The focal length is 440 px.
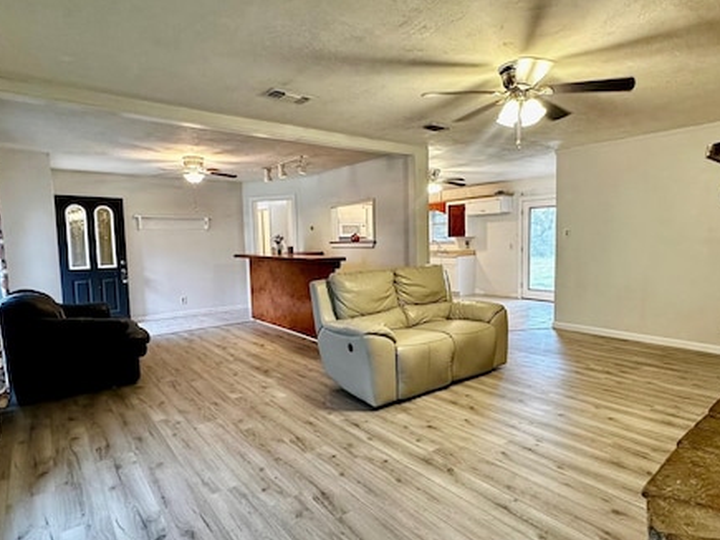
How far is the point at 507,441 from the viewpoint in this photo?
2.70m

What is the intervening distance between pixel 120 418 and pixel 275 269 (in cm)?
304

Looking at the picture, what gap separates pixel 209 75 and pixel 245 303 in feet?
19.9

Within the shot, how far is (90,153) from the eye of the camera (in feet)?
18.0

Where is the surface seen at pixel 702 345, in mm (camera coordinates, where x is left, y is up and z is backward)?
(-3612, -794, -4441)

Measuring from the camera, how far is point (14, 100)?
335 centimetres

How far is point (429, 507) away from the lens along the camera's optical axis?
2093mm

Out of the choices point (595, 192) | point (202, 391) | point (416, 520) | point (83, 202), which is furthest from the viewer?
point (83, 202)

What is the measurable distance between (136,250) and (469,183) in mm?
6217

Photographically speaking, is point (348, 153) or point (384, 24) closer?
point (384, 24)

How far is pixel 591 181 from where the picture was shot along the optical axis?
5.27 m

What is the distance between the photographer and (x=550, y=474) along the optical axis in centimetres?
231

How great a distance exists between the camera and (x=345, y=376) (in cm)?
355

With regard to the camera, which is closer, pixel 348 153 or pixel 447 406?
pixel 447 406

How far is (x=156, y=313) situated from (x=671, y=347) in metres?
7.38

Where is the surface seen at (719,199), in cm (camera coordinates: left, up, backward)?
(-362, 71, -425)

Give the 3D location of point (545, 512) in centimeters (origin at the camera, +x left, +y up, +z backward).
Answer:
(-87, -113, -200)

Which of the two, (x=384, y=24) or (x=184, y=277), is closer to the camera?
(x=384, y=24)

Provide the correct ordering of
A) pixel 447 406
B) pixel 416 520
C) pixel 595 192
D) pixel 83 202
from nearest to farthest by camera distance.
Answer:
1. pixel 416 520
2. pixel 447 406
3. pixel 595 192
4. pixel 83 202

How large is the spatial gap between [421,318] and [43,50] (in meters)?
3.31

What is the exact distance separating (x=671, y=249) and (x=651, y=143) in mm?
1182

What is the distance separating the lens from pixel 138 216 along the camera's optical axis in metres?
7.33

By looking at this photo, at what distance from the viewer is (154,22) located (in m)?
2.29
